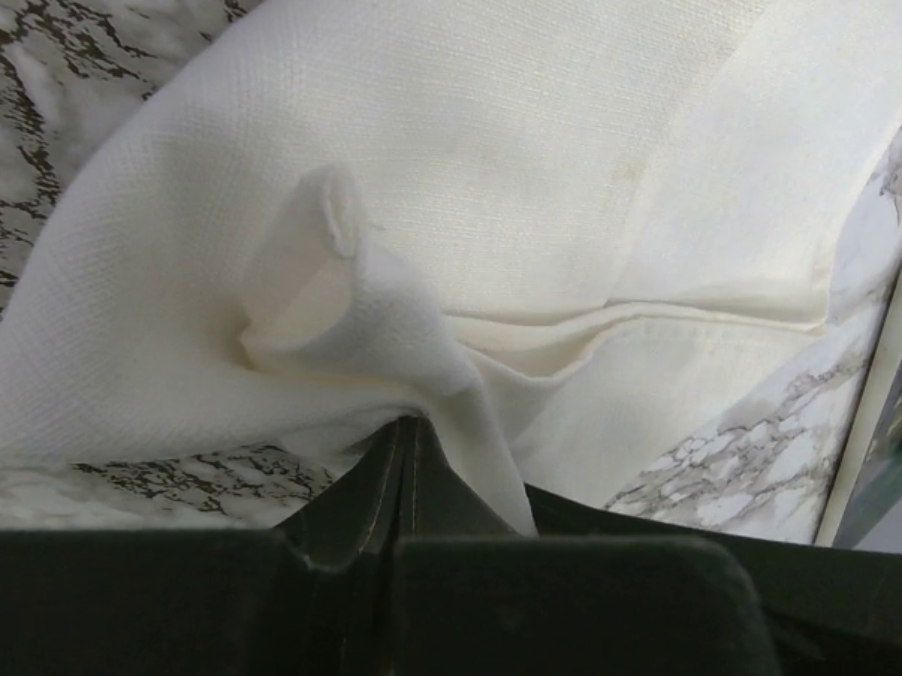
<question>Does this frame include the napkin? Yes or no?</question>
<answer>yes</answer>
